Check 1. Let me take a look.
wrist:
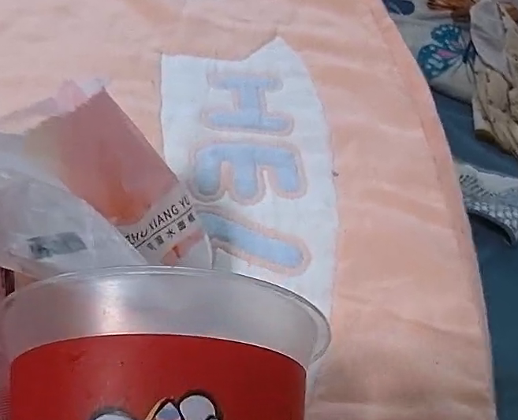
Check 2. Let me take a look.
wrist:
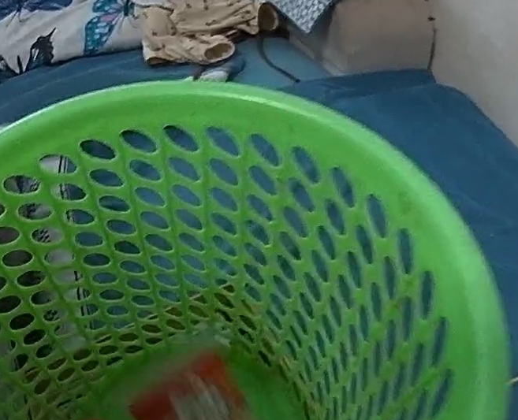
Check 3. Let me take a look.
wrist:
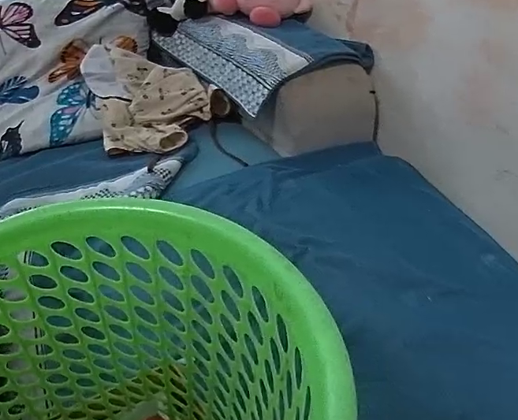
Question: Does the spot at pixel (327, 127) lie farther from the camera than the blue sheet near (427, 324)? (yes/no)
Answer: yes

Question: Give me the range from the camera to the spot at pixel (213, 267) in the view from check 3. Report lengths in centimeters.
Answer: 28.6

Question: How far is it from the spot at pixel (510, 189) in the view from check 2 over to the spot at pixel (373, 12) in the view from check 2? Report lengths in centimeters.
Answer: 37.0

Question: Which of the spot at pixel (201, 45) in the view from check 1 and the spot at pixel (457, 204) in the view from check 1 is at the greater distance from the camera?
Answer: spot at pixel (201, 45) in the view from check 1

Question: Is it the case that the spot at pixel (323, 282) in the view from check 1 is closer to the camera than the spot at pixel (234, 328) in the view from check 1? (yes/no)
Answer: no

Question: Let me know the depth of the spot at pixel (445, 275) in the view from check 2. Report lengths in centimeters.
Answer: 18.9

